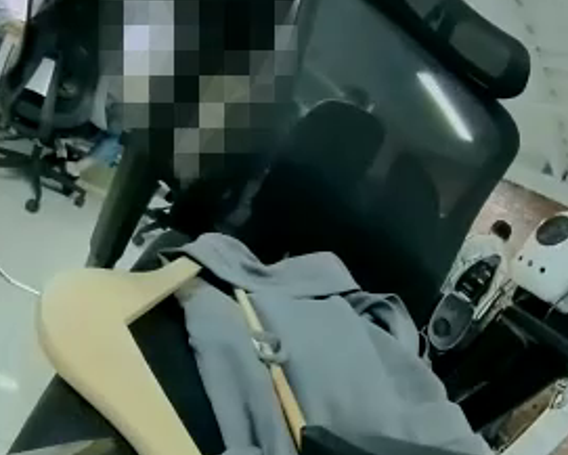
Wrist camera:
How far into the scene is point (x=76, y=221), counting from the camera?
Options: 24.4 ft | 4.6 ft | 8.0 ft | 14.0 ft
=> 4.6 ft
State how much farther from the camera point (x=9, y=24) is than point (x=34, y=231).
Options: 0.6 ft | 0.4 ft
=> 0.6 ft
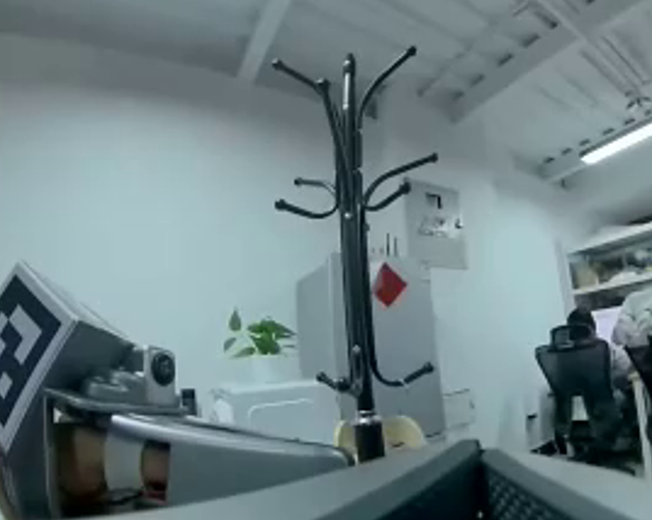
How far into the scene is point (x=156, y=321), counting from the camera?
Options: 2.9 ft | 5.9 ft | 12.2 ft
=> 5.9 ft
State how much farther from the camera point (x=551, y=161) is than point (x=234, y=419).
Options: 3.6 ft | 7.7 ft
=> 7.7 ft
